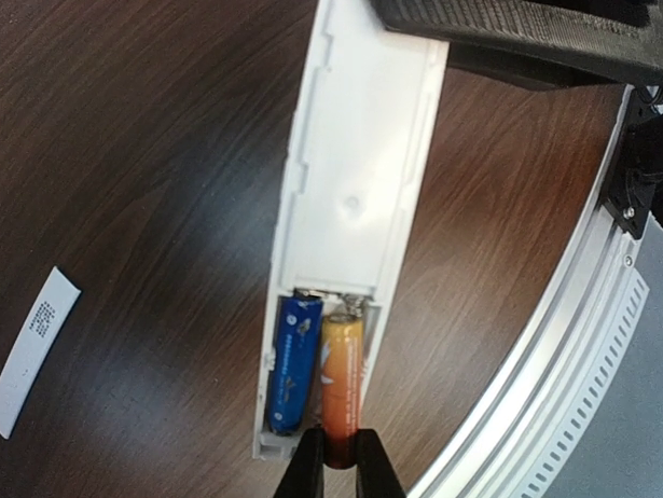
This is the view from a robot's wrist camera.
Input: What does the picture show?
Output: A gripper holds an orange battery at the open compartment of a white device, with a blue battery inside and a white strip lying on a dark wooden surface.
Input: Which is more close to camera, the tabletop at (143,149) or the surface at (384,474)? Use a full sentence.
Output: Measured from the camera, the closer of the tabletop at (143,149) and the surface at (384,474) is the surface at (384,474).
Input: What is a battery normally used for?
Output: Powering electronic devices
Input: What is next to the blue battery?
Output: An orange battery
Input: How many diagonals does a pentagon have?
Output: A pentagon has five diagonals.
